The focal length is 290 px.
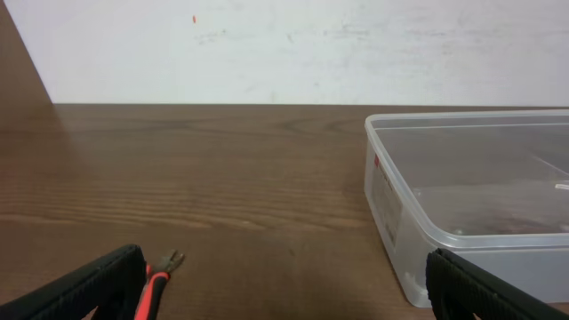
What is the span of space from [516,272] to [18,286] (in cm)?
41.8

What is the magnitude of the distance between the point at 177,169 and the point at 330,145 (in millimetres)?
236

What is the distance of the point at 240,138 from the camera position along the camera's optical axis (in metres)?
0.489

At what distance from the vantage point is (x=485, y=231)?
31.1 cm

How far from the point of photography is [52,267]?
0.916ft

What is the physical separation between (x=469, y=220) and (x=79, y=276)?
365mm

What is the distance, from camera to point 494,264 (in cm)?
20.2

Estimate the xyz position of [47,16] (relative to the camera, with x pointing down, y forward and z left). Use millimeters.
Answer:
(-270, 536, 449)

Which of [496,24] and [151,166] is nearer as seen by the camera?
[151,166]

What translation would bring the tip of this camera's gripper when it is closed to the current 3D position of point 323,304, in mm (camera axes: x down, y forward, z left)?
(89, 150, -32)

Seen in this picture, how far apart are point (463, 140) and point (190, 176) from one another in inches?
13.85

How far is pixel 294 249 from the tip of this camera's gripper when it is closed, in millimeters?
208

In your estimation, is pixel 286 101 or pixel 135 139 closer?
pixel 135 139

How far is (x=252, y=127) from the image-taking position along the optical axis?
0.520 metres

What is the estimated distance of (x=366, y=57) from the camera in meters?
0.540

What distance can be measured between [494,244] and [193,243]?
26.3cm

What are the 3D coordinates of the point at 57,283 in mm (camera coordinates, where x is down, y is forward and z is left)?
(28, 66, 53)

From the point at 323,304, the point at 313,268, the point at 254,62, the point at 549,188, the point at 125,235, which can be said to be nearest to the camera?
the point at 323,304

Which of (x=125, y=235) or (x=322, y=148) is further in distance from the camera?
(x=322, y=148)

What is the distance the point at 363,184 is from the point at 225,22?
0.382 m

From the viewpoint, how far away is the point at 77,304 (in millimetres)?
67

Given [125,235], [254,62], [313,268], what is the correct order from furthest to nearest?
[254,62] > [125,235] > [313,268]

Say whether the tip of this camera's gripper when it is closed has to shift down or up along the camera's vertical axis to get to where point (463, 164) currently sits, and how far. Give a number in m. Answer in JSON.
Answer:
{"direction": "up", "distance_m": 0.029}

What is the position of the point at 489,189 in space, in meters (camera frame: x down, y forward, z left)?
(0.038, 0.370, -0.262)

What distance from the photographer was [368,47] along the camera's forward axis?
1.738 ft

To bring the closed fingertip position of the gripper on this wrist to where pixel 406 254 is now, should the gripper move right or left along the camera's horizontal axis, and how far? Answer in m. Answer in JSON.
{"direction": "right", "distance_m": 0.099}

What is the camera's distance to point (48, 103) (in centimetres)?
62.7
